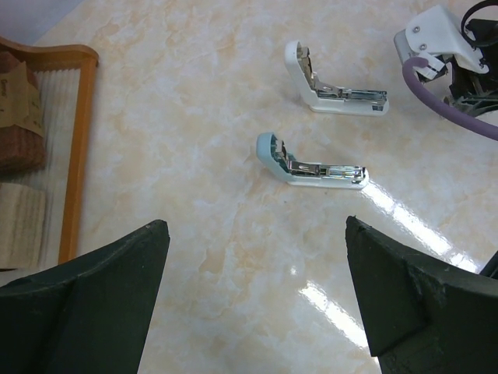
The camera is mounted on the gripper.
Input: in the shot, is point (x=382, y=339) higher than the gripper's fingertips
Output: no
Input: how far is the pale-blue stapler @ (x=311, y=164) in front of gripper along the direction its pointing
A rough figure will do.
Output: about 179 millimetres
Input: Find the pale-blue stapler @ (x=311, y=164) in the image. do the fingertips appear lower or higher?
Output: lower
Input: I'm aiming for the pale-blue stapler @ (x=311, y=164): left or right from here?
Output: right
